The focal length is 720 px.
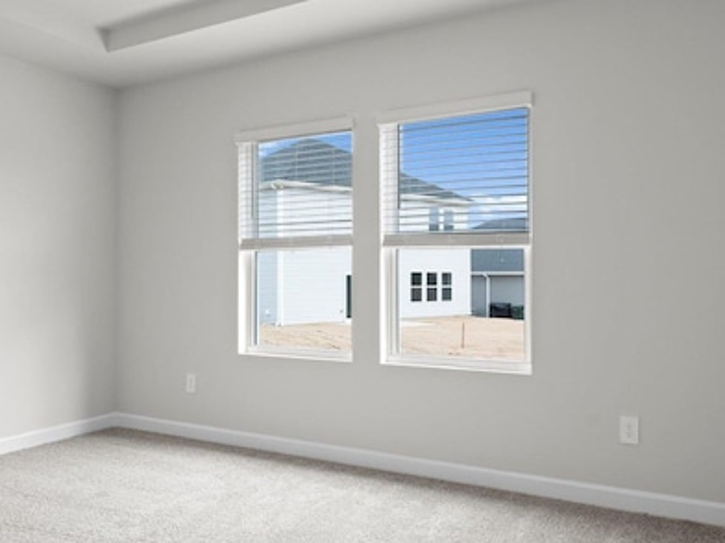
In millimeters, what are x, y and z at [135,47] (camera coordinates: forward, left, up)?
(4200, 1354, 1341)

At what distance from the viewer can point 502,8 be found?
3.72 meters

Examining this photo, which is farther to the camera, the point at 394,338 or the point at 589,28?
the point at 394,338

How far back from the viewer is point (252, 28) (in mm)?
3947

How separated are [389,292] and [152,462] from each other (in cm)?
170

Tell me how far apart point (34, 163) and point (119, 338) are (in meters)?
1.39

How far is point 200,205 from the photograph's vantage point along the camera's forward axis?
4770 mm

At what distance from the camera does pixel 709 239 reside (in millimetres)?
3237

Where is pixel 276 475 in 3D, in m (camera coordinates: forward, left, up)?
(3.92, 0.48, -1.12)

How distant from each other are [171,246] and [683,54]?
3298 mm

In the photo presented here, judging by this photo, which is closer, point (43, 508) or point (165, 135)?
point (43, 508)

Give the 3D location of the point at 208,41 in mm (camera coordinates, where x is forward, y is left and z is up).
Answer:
(4143, 907, 1349)

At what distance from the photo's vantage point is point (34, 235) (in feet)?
14.9

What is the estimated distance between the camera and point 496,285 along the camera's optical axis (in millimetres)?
3873

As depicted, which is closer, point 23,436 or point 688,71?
point 688,71

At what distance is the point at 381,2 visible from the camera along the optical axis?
3617 millimetres

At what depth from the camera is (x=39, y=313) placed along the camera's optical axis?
15.0 ft

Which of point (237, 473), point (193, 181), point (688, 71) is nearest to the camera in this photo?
point (688, 71)

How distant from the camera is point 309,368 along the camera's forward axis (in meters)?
4.35

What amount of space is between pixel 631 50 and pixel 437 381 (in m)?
1.92

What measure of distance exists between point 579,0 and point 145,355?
3.55m

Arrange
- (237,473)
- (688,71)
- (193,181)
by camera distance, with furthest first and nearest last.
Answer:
(193,181)
(237,473)
(688,71)

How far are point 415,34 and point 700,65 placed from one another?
1469 millimetres
